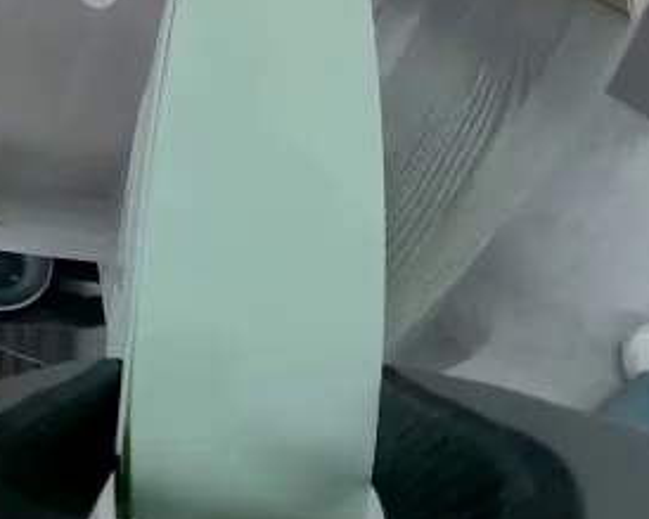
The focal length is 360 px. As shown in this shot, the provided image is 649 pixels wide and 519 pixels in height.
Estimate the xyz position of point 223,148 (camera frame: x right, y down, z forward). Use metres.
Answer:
(-0.020, -0.022, 0.067)

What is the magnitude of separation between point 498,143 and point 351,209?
3.87 inches

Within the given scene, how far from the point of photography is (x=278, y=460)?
7.1 cm

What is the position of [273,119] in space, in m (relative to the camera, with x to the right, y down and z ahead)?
(-0.010, -0.030, 0.072)

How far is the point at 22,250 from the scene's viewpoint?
1.134 feet

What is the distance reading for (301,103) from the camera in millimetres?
75

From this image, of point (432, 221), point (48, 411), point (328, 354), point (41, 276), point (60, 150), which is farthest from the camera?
point (41, 276)

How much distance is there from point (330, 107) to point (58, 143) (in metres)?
0.502

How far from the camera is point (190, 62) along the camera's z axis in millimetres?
64

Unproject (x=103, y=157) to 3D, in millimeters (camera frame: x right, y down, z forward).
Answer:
(-326, -145, 448)

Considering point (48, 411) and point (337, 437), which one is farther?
point (337, 437)

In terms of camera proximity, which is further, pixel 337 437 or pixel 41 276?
pixel 41 276

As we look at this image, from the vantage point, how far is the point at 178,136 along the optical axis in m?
0.063

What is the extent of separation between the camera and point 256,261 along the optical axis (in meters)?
0.069

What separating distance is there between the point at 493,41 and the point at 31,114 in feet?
1.682

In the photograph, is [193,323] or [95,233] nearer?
[193,323]

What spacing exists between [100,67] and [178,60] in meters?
0.441

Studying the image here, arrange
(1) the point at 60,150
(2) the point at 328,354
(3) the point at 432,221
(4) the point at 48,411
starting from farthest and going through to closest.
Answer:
(1) the point at 60,150 → (3) the point at 432,221 → (2) the point at 328,354 → (4) the point at 48,411

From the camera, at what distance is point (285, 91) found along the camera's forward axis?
7.3 cm

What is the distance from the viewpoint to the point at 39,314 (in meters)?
0.998

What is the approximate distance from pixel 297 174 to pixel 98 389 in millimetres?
63

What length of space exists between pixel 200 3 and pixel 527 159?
0.429ft

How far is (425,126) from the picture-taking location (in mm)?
163
